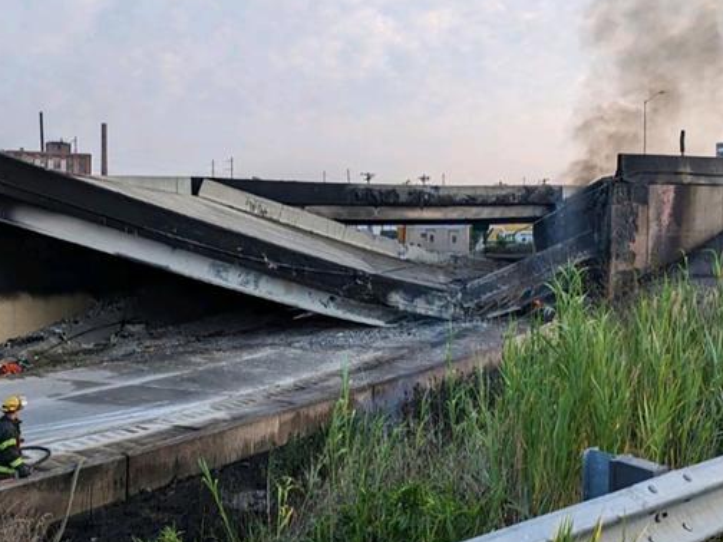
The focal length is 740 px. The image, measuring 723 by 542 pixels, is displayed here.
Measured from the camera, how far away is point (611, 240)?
44.6 feet

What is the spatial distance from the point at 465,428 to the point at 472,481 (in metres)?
0.63

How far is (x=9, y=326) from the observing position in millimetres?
10848

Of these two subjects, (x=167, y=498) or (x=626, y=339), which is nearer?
(x=626, y=339)

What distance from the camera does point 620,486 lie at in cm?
240

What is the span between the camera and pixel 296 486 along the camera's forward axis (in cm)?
403

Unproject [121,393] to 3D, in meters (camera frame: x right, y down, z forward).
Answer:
(-2.60, 1.33, 7.97)

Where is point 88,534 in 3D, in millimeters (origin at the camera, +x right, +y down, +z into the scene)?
(-1949, 1877, 5257)

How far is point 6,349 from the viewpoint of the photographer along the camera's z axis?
10527 mm

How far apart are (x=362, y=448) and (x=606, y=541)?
205 cm

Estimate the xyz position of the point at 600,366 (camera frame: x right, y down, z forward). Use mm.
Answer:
(1017, 406, 3149)

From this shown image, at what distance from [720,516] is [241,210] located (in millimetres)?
14319

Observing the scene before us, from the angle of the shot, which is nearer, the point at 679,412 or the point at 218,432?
the point at 679,412

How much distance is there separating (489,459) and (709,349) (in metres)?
1.33

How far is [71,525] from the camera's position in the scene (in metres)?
5.20

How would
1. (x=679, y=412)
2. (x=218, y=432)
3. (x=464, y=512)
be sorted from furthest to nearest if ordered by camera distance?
(x=218, y=432) > (x=679, y=412) > (x=464, y=512)

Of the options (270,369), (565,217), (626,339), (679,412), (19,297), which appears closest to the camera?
(679,412)

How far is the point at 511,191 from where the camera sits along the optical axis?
70.1ft

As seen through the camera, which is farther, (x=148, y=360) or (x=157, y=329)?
(x=157, y=329)

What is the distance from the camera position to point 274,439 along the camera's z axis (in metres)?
6.73

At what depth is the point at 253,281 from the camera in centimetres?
1140

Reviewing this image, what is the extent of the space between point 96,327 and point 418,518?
10.3 m

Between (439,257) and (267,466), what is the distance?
49.0ft
